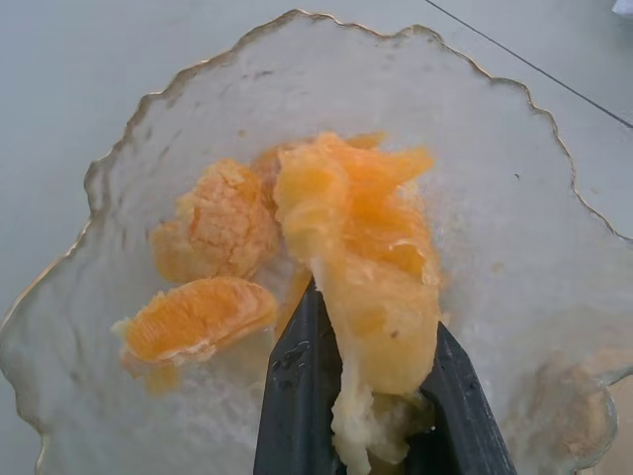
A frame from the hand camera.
| estimated depth of the spot at pixel (x=135, y=324) | 5.5 in. |
| the spot at pixel (x=251, y=374) camera distance | 7.1 in. |
| proximity winner the spot at pixel (x=388, y=178) vs the spot at pixel (x=359, y=103) | The spot at pixel (x=388, y=178). |
| far object the spot at pixel (x=199, y=245) vs the spot at pixel (x=323, y=379) | The spot at pixel (x=199, y=245). |
| the spot at pixel (x=622, y=101) camera range | 9.4 in. |
